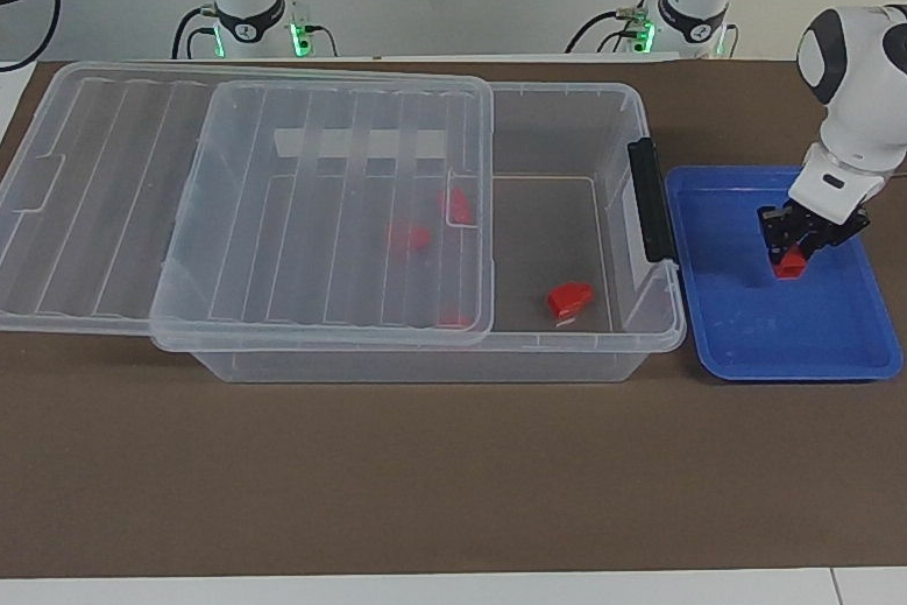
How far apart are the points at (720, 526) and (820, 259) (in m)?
0.413
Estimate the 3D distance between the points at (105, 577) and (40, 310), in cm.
29.8
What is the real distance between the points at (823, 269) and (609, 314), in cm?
31.8
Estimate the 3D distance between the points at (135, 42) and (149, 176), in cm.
129.0
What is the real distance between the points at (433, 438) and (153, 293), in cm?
36.7
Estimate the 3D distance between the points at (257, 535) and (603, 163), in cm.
68.8
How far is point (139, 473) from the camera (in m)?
0.839
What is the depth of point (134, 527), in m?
0.805
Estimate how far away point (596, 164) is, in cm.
111.1
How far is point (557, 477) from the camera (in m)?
0.845
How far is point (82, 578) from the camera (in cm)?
77.4
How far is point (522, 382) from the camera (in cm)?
91.4
